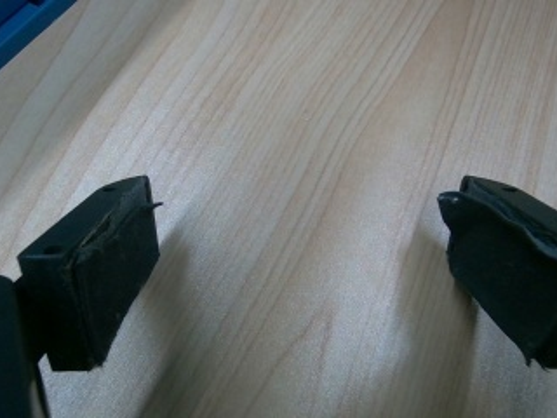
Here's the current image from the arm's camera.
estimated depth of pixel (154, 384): 88 millimetres
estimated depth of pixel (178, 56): 131 millimetres
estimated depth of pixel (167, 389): 88 millimetres
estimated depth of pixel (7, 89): 123 millimetres
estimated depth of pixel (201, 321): 94 millimetres
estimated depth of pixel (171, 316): 95 millimetres
